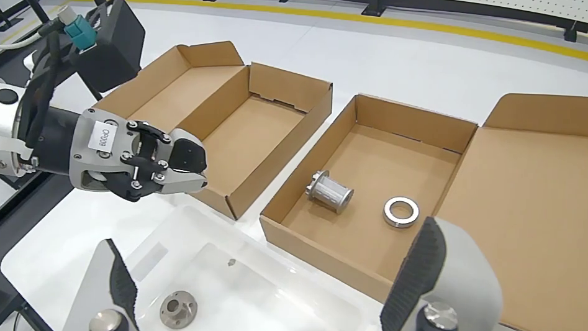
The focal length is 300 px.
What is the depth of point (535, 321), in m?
0.262
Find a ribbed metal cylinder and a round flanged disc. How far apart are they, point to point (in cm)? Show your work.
Ribbed metal cylinder: pixel (330, 194), depth ≈ 44.7 cm
Round flanged disc: pixel (178, 308), depth ≈ 41.9 cm
Offset across the image ≈ 26.6 cm
Depth offset = 44.7 − 41.9 = 2.8 cm
Distance = √(offset across the image² + depth offset²) = √(26.6² + 2.8²) = 26.7 cm
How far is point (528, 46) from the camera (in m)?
1.096
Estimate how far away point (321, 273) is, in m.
0.431
